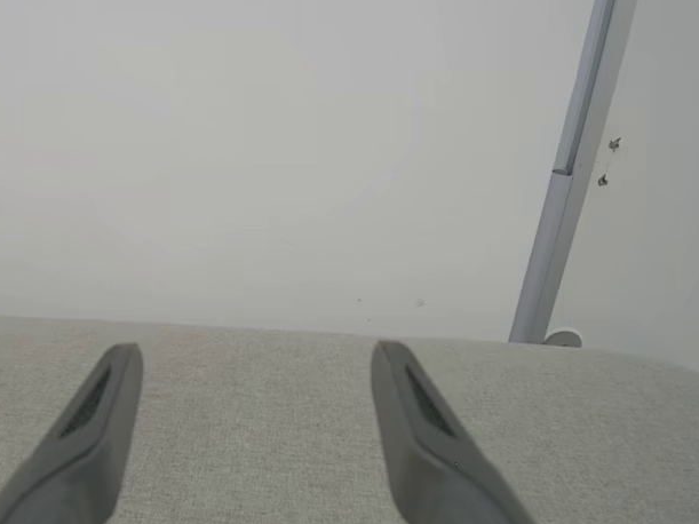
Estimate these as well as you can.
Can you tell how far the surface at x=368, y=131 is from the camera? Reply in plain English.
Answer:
Roughly 55.6 centimeters from the viewpoint.
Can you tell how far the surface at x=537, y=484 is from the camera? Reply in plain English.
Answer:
Roughly 32.6 centimeters from the viewpoint.
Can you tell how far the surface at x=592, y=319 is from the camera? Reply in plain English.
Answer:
Roughly 71.9 centimeters from the viewpoint.
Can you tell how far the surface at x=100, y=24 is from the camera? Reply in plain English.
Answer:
Roughly 48.3 centimeters from the viewpoint.
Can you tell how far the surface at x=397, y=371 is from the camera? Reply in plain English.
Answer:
Roughly 9.6 centimeters from the viewpoint.
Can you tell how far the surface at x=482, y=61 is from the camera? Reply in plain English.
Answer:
Roughly 54.7 centimeters from the viewpoint.
